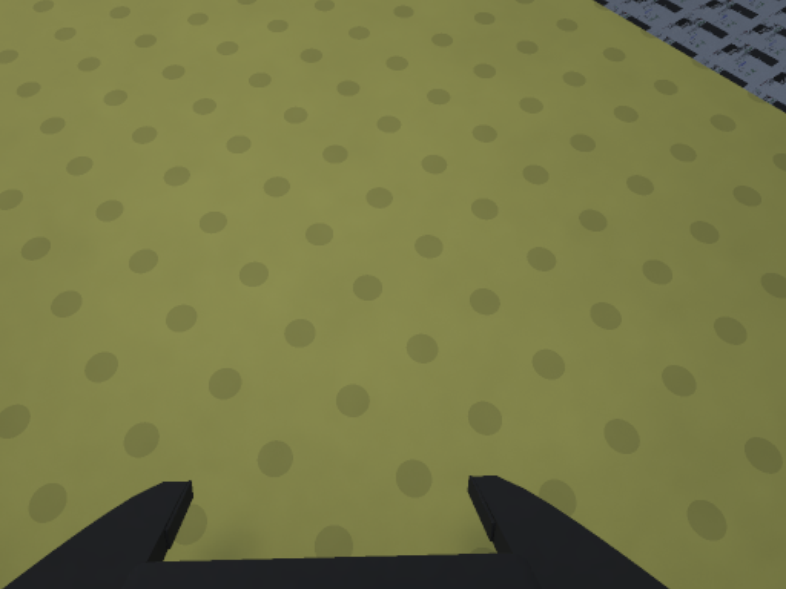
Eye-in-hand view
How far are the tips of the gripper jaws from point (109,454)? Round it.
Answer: 0.12 meters
